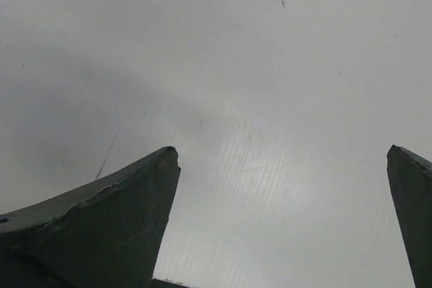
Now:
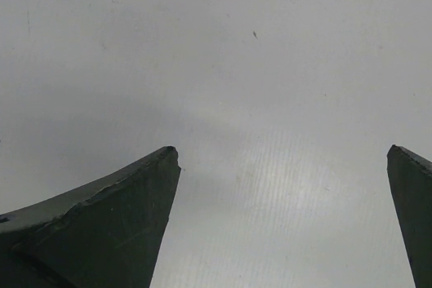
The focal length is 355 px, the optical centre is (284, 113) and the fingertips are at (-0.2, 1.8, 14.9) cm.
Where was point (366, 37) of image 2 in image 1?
[374, 29]
